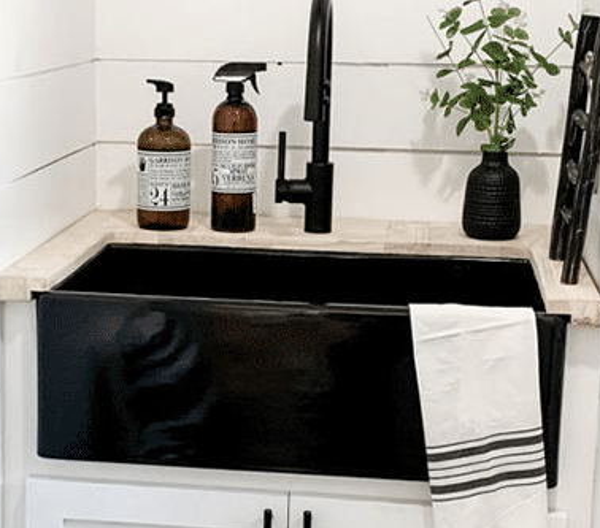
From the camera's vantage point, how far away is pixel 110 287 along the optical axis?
274 centimetres

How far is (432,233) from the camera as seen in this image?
277cm

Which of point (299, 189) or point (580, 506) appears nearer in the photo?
point (580, 506)

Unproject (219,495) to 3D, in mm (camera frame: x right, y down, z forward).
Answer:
(-119, 344, 2329)

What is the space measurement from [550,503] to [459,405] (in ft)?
0.75

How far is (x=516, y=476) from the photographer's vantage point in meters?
2.25

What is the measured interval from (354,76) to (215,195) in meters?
0.36

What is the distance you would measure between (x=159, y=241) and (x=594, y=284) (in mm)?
760

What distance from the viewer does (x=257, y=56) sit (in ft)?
9.43

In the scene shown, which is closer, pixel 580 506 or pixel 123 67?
pixel 580 506

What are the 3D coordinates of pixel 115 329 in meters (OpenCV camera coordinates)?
(-0.27, 0.09, 2.29)

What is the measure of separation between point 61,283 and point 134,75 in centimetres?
64

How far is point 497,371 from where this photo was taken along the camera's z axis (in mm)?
2225

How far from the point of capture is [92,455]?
2337 mm

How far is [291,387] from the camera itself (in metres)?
2.28

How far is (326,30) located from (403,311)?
0.59m

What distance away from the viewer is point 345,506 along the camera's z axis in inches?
91.3

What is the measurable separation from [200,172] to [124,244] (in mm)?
297

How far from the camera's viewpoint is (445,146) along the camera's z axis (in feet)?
9.44

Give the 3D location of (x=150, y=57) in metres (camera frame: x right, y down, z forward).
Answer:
(-0.28, -0.38, 2.90)

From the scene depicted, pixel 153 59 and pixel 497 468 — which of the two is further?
pixel 153 59
